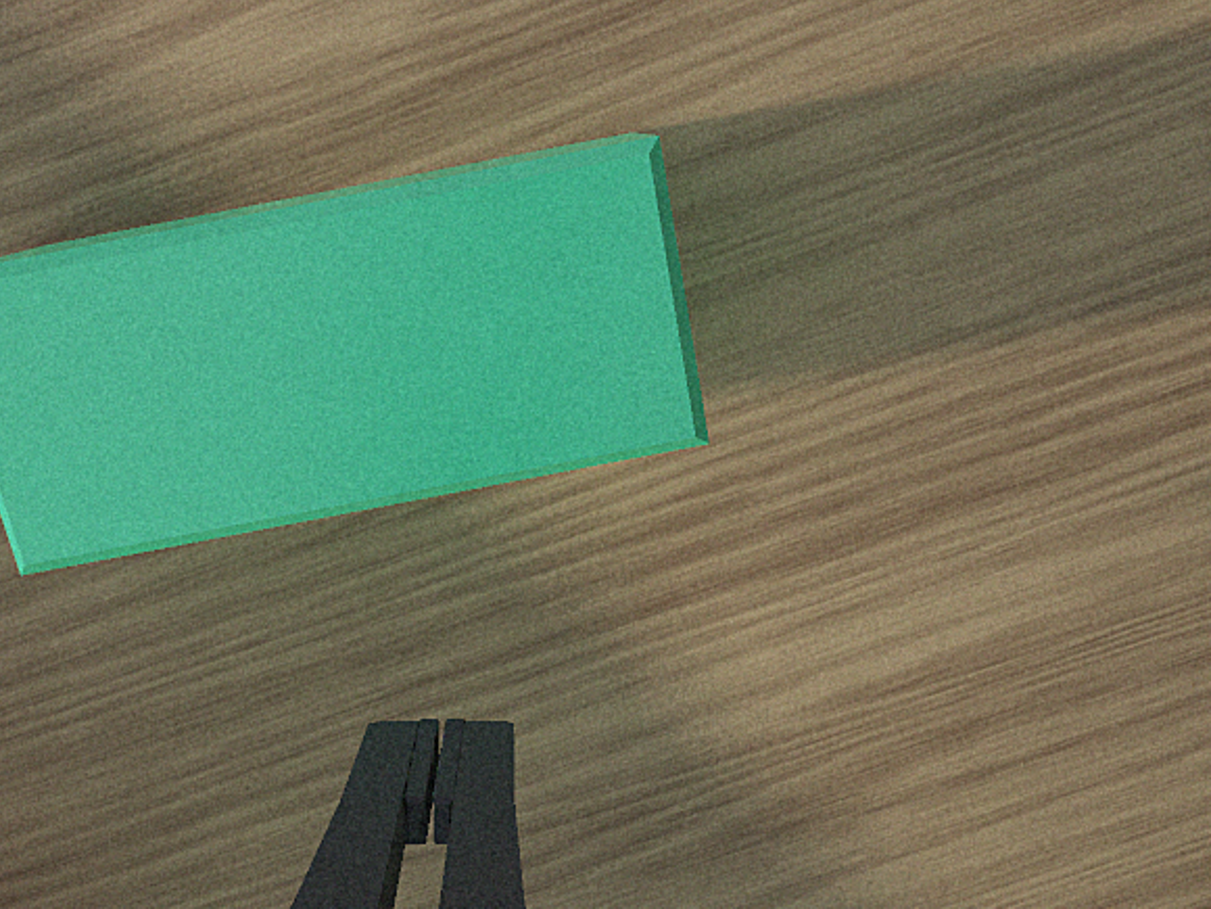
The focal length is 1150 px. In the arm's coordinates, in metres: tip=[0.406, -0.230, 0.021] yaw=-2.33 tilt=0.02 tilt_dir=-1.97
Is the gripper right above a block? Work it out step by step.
Block: at (326, 352)
Going straight down, the gripper lands at: (464, 576)
Error right in the image ≈ -0.012 m
Error up in the image ≈ 0.038 m
Image right, in the arm's axes = (cos(yaw), sin(yaw)) = (cos(-2.33), sin(-2.33)) = (-0.688, -0.725)
Image up, in the arm's axes = (-sin(yaw), cos(yaw)) = (0.725, -0.688)
Move = error right × image right + error up × image up = -0.012 × (-0.688, -0.725) + 0.038 × (0.725, -0.688) = (0.036, -0.017) m
New position = tip + move = (0.406, -0.230) + (0.036, -0.017) = (0.442, -0.247) m
Distance to move = √(0.036² + (-0.017)²) = 0.040 m
Lined up (within 0.02 m)? 0.040 ≥ 0.02, so no
